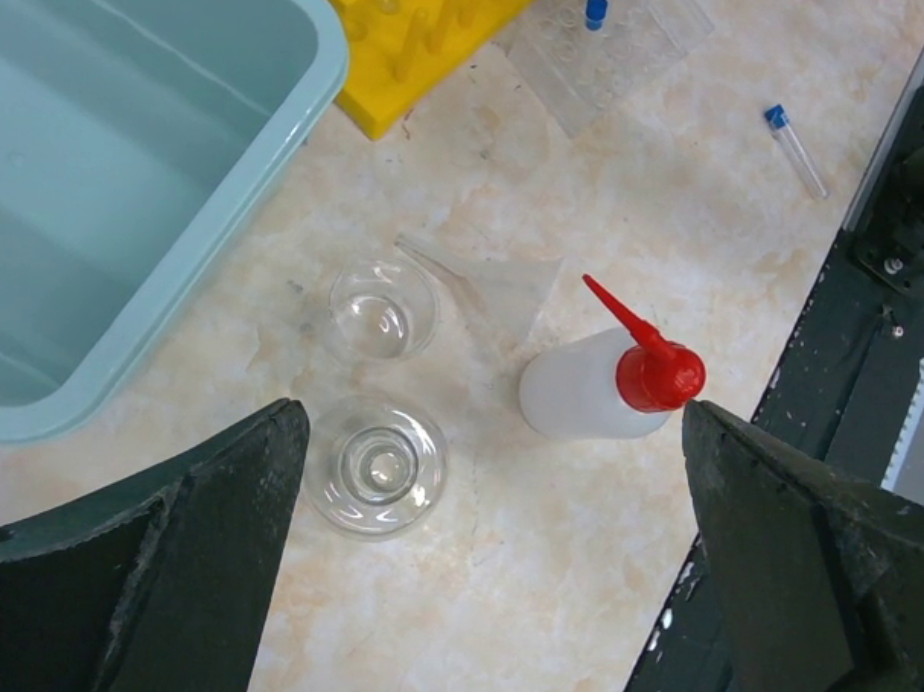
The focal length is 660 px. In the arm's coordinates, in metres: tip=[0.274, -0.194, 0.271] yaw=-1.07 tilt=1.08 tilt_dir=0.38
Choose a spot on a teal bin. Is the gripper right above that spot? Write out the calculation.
Teal bin: pixel (79, 105)
Spot straight below the gripper: (395, 448)
Offset right in the image ~ -0.189 m
Offset up in the image ~ 0.190 m
Image right, in the arm's axes = (cos(yaw), sin(yaw)) = (cos(-1.07), sin(-1.07)) = (0.480, -0.877)
Image up, in the arm's axes = (-sin(yaw), cos(yaw)) = (0.877, 0.480)
Move = offset right * image right + offset up * image up = -0.189 * (0.480, -0.877) + 0.190 * (0.877, 0.480) = (0.076, 0.257) m
Goal = tip + move = (0.274, -0.194) + (0.076, 0.257) = (0.350, 0.063) m
Length of the move = sqrt(0.076**2 + 0.257**2) = 0.268 m
Lined up (within 0.02 m)? 0.268 >= 0.02, so no
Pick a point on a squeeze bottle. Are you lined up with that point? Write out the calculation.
Squeeze bottle: pixel (603, 387)
Spot straight below the gripper: (395, 448)
Offset right in the image ~ 0.092 m
Offset up in the image ~ 0.028 m
Image right, in the arm's axes = (cos(yaw), sin(yaw)) = (cos(-1.07), sin(-1.07)) = (0.480, -0.877)
Image up, in the arm's axes = (-sin(yaw), cos(yaw)) = (0.877, 0.480)
Move = offset right * image right + offset up * image up = 0.092 * (0.480, -0.877) + 0.028 * (0.877, 0.480) = (0.069, -0.067) m
Goal = tip + move = (0.274, -0.194) + (0.069, -0.067) = (0.343, -0.261) m
Length of the move = sqrt(0.069**2 + (-0.067)**2) = 0.096 m
Lined up (within 0.02 m)? 0.096 >= 0.02, so no
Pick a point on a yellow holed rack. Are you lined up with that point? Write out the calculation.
Yellow holed rack: pixel (420, 14)
Spot straight below the gripper: (395, 448)
Offset right in the image ~ -0.002 m
Offset up in the image ~ 0.235 m
Image right, in the arm's axes = (cos(yaw), sin(yaw)) = (cos(-1.07), sin(-1.07)) = (0.480, -0.877)
Image up, in the arm's axes = (-sin(yaw), cos(yaw)) = (0.877, 0.480)
Move = offset right * image right + offset up * image up = -0.002 * (0.480, -0.877) + 0.235 * (0.877, 0.480) = (0.205, 0.115) m
Goal = tip + move = (0.274, -0.194) + (0.205, 0.115) = (0.479, -0.079) m
Length of the move = sqrt(0.205**2 + 0.115**2) = 0.235 m
Lined up (within 0.02 m)? 0.235 >= 0.02, so no
